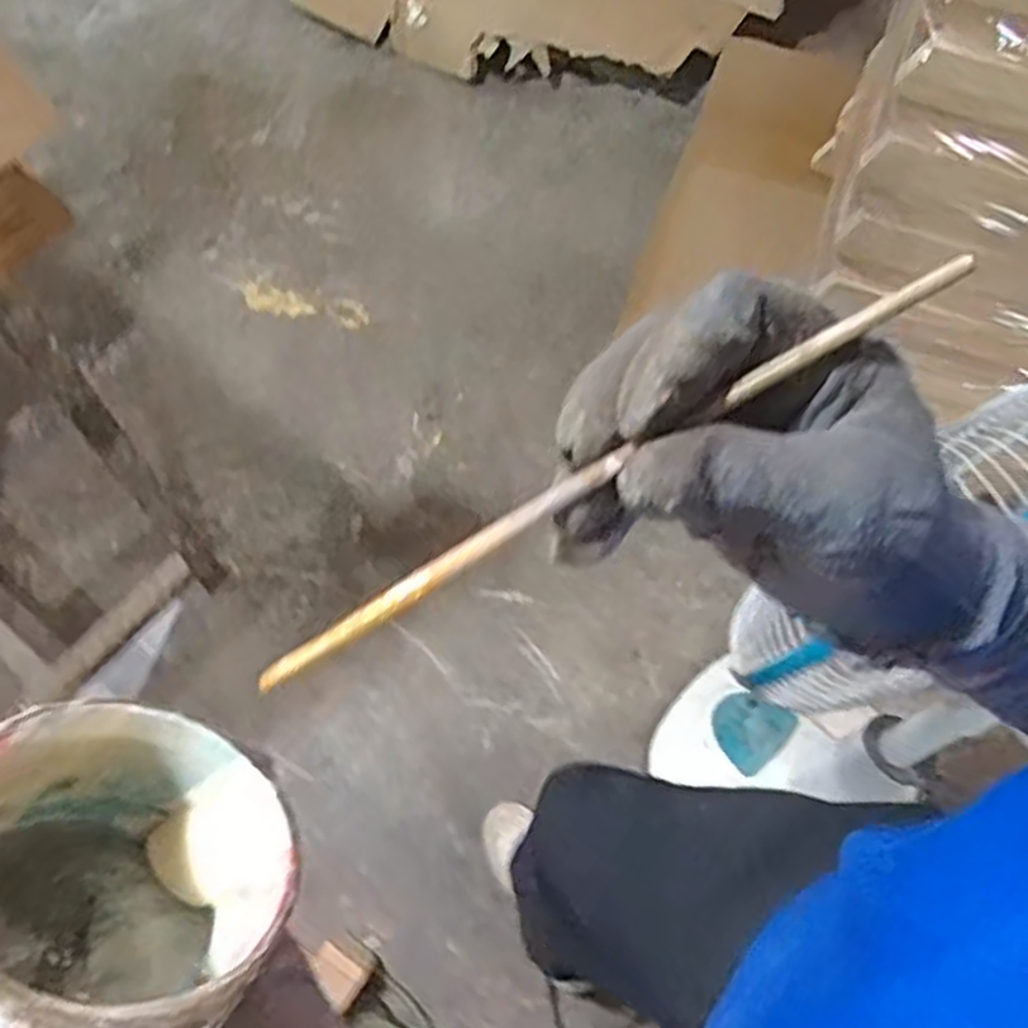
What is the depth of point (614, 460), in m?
0.22
